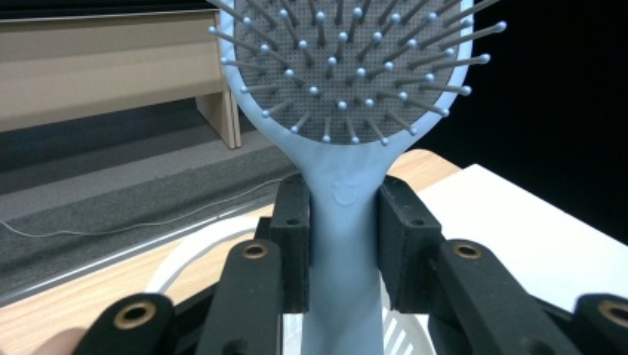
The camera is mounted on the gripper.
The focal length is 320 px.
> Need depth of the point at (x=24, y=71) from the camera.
Its depth is about 112.5 centimeters.
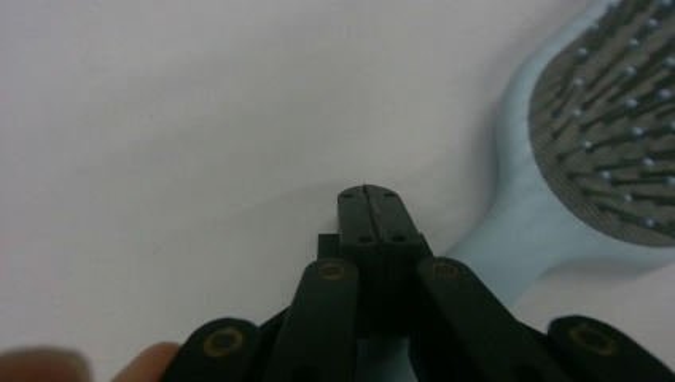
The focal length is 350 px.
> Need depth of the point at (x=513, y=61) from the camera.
Its depth is about 11.9 centimeters.
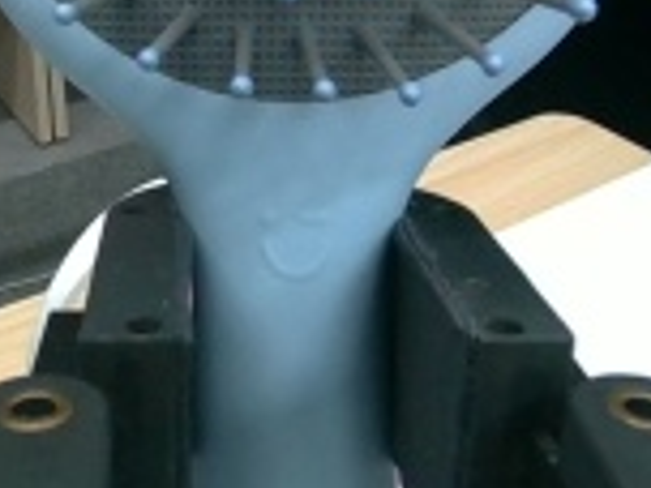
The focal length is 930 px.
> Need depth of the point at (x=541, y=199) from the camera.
Its depth is about 56.3 centimeters.
